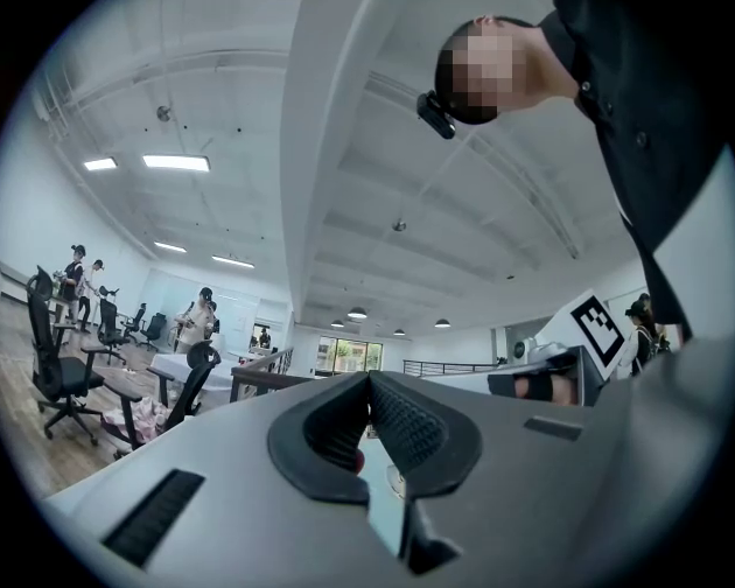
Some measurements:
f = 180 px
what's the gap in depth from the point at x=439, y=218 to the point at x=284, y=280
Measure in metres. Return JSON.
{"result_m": 2.31}

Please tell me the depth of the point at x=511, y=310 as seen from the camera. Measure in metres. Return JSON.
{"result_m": 4.63}

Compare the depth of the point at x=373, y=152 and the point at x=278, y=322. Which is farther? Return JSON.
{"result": "point at x=278, y=322"}

